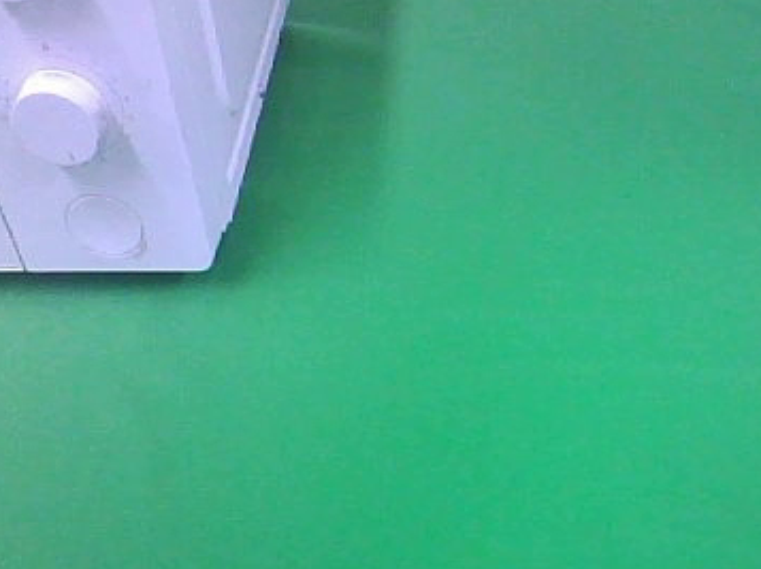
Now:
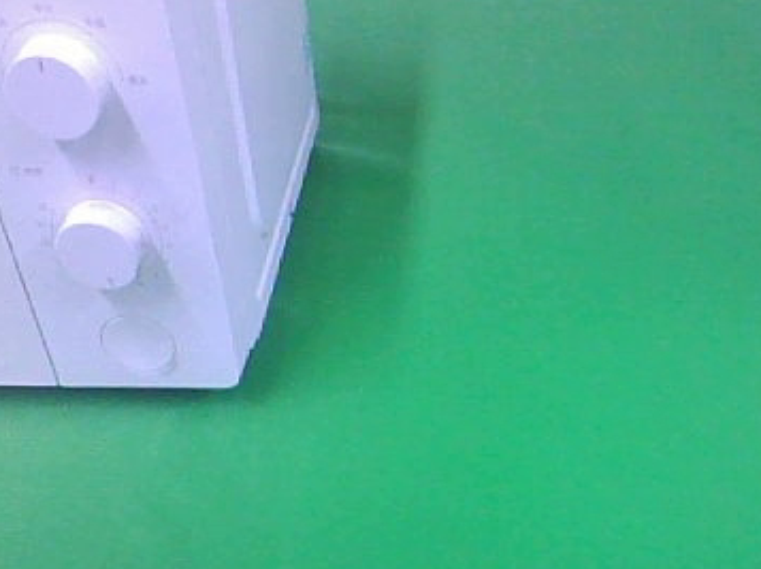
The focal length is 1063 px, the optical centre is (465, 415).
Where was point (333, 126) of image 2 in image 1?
[303, 5]
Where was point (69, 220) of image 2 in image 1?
[24, 91]
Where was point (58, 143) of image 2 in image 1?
[7, 6]
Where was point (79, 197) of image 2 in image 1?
[34, 66]
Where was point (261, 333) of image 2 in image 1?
[233, 216]
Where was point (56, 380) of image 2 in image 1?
[22, 265]
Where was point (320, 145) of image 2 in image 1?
[291, 25]
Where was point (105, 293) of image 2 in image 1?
[67, 169]
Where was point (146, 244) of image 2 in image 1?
[106, 116]
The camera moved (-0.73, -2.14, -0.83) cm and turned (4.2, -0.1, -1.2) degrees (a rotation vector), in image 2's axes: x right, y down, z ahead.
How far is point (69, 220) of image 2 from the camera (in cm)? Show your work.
In image 1: (24, 91)
Lens distortion: small
With the camera's turn undone = (24, 91) rotated by (-4.2, 0.1, 1.2) degrees = (41, 166)
Parallax in y = 166 − 220 = -54 px
Pixels from centre = 166 − 415 = -249 px
Depth = (focal length × move down − pixels from centre × move ahead) ÷ parallax = (1063 × (-2.14) − (-249) × (-0.83)) ÷ (-54) = (-2274.82 − 206.67) ÷ (-54) = -2481.49 ÷ (-54) = 46.0 cm
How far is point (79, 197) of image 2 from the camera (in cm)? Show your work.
In image 1: (34, 66)
Lens distortion: small
With the camera's turn undone = (34, 66) rotated by (-4.2, 0.1, 1.2) degrees = (52, 142)
Parallax in y = 142 − 197 = -55 px
Pixels from centre = 142 − 415 = -273 px
Depth = (focal length × move down − pixels from centre × move ahead) ÷ parallax = (1063 × (-2.14) − (-273) × (-0.83)) ÷ (-55) = (-2274.82 − 226.59) ÷ (-55) = -2501.41 ÷ (-55) = 45.5 cm
